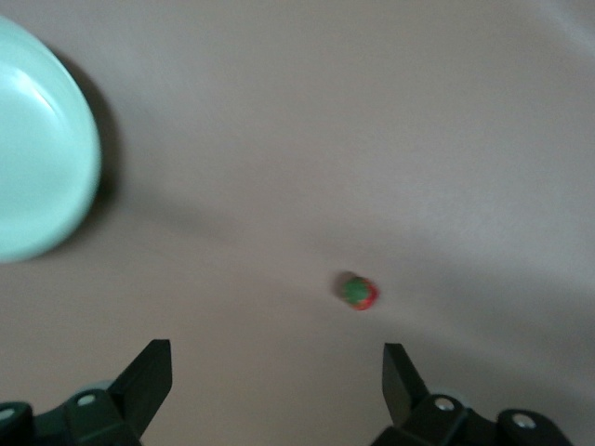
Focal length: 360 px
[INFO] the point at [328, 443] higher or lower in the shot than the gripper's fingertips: lower
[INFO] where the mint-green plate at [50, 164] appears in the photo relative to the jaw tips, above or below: above
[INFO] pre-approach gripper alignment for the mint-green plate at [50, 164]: 209 mm left, then 103 mm up
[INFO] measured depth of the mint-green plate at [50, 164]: 314 mm
